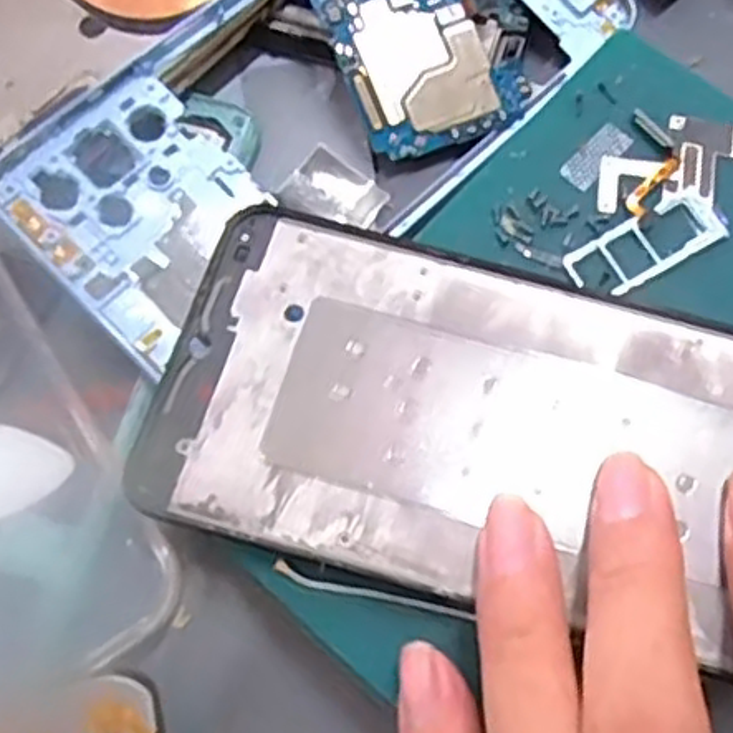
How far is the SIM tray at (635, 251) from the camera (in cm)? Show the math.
Edge pixels: (574, 286), (712, 207)
Actual size ≈ 3.8 cm
Size in the image = √((712 − 574)² + (286 − 207)²) = 159 px
Focal length ≈ 960 px
Depth = focal length × actual size ÷ size in the image = 960 × 3.8 ÷ 159 = 22.9 cm
